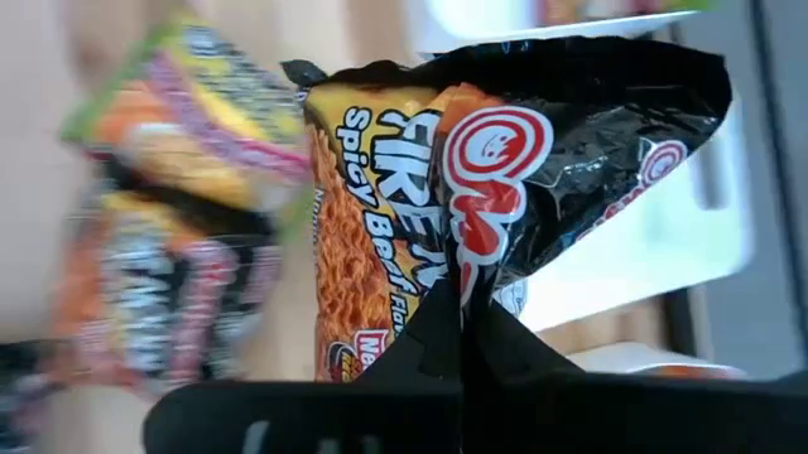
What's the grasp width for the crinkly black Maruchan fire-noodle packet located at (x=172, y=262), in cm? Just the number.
10.6

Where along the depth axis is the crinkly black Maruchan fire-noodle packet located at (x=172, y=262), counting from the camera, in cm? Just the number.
22.6

